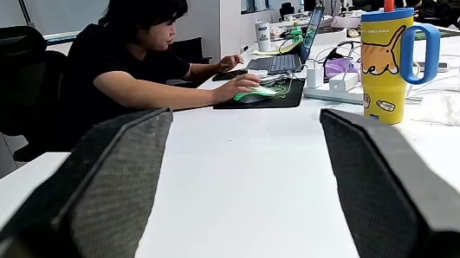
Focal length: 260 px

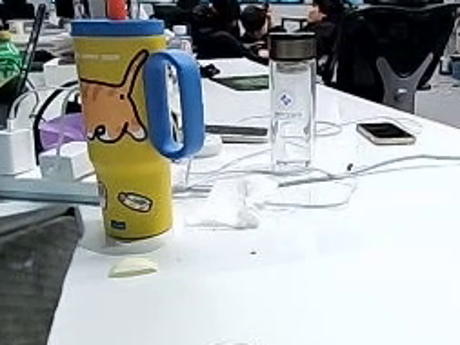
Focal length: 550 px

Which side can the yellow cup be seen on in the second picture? left
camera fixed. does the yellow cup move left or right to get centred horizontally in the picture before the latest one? left
